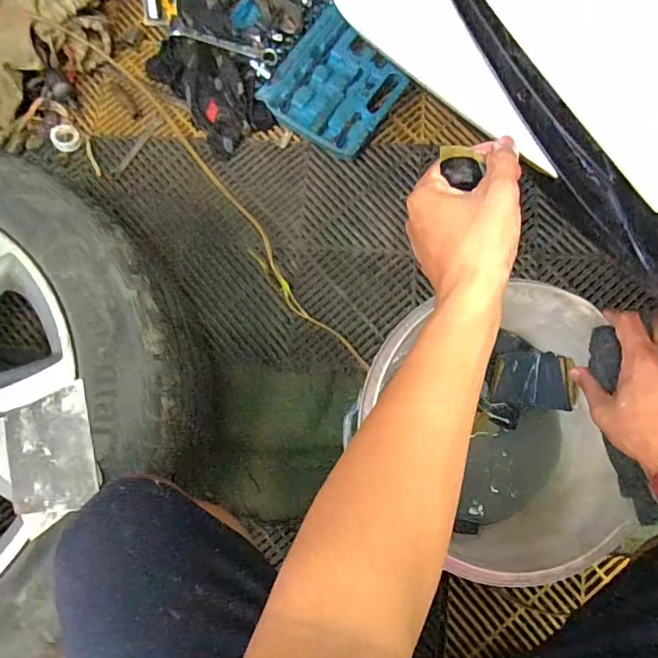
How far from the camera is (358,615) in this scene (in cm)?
23.9

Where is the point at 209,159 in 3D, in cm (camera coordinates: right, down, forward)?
(-20.4, -28.9, 93.1)

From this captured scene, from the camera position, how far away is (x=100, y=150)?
96.4 cm

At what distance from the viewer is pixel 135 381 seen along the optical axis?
1.910ft

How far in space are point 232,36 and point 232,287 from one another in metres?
0.44

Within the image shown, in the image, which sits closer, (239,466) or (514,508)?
(514,508)

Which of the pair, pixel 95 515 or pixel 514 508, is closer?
pixel 95 515

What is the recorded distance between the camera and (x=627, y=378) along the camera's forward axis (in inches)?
16.71

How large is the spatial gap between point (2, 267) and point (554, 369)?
68.5cm

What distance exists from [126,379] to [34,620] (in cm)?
27.0

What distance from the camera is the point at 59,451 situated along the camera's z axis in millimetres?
568

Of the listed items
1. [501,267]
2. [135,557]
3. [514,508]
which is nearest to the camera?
[501,267]

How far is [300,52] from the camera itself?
0.94 metres

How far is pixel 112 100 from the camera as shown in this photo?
3.273 feet

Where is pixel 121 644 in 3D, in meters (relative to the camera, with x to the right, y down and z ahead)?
(-0.157, 0.241, 0.366)

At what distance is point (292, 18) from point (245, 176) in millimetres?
285

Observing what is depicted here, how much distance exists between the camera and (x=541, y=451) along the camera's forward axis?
63.0 cm

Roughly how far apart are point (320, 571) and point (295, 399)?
564 millimetres

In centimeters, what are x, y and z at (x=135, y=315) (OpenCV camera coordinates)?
(-22.6, -1.1, 61.4)

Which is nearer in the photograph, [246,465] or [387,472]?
[387,472]

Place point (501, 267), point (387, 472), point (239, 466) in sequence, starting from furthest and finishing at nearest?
1. point (239, 466)
2. point (501, 267)
3. point (387, 472)

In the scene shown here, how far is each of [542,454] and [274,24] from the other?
0.84 meters

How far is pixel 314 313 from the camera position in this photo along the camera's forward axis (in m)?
0.83
